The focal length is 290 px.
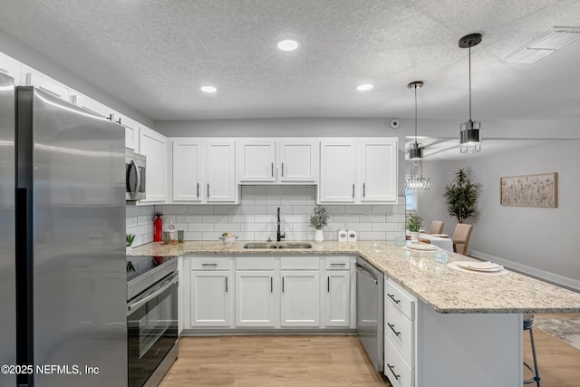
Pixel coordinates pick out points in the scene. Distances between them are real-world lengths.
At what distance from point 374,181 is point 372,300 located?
4.77ft

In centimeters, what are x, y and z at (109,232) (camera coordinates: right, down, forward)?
(-85, 18, 135)

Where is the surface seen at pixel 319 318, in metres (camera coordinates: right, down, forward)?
(0.32, 1.34, 3.08)

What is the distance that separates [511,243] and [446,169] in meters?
2.53

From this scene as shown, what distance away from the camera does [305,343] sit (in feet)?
9.70

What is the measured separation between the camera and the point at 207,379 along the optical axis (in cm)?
238

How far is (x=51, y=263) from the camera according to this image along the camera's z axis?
105 cm

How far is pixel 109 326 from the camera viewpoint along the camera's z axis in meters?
1.39

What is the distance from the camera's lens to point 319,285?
3.08 metres

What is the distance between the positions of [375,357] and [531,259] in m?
4.97

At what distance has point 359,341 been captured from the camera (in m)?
2.96

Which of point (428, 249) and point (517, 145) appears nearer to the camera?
point (428, 249)

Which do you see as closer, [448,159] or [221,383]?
[221,383]

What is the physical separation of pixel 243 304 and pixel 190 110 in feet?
7.41

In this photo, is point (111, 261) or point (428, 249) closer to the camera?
point (111, 261)

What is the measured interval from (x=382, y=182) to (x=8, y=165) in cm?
321

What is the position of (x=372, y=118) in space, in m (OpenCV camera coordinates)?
(1.05, -0.97, 3.69)

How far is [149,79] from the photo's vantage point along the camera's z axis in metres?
2.46

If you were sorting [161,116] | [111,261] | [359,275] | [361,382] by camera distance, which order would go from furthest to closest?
[161,116], [359,275], [361,382], [111,261]

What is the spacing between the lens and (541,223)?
5281 mm

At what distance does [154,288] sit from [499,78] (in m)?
3.32

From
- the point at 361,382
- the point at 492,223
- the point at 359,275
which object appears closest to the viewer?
the point at 361,382

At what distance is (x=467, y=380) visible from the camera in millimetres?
1671
